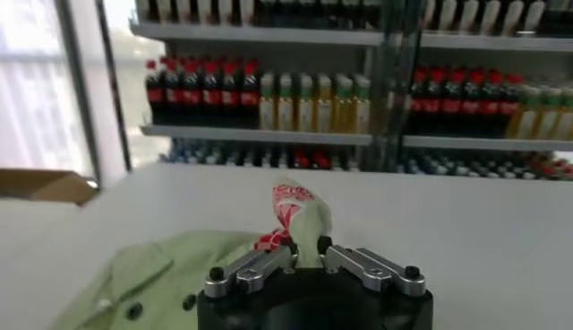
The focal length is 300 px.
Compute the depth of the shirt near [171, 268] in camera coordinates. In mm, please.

The shirt near [171, 268] sits about 335 mm away.

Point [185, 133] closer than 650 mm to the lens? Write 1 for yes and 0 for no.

0

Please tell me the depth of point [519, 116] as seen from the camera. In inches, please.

It's about 43.3 in away.

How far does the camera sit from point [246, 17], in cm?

102.4 cm.

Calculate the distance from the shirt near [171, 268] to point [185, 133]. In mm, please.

Close to 867 mm.

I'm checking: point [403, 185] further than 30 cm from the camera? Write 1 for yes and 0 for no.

1

